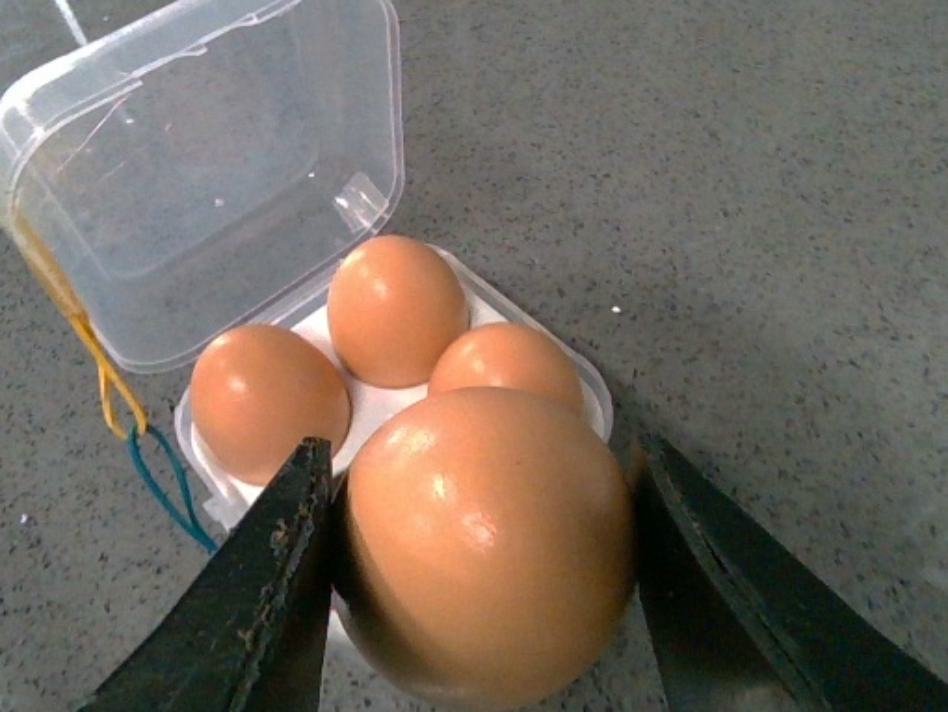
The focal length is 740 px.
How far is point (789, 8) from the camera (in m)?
0.36
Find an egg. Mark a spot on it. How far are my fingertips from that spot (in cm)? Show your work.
Where the fingertips would meet: at (461, 461), depth ≈ 10.0 cm
Egg: at (486, 508), depth ≈ 8.2 cm
Forward = object depth - fingertip depth = 8.2 - 10.0 = -1.8 cm
Right of the fingertips ≈ 0.1 cm
Down from the fingertips ≈ 0.1 cm
Distance = √(forward² + right² + down²) = √((-1.8)² + 0.1² + 0.1²) = 1.8 cm
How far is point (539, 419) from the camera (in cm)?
9.1
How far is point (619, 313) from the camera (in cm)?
25.8
